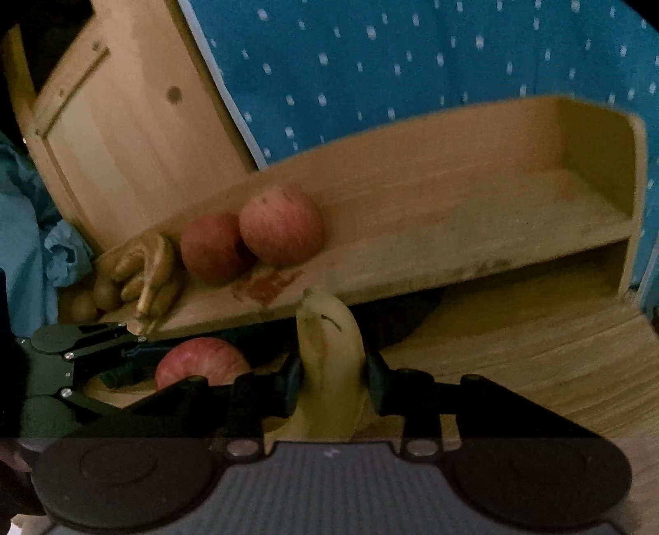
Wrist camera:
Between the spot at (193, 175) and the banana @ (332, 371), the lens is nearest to the banana @ (332, 371).
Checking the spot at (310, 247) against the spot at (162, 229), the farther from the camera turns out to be the spot at (162, 229).
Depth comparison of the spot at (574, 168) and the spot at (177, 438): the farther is the spot at (574, 168).
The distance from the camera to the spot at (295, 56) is twenty centimetres.
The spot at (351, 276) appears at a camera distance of twenty centimetres.
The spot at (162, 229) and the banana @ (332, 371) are twenty-seven centimetres apart.
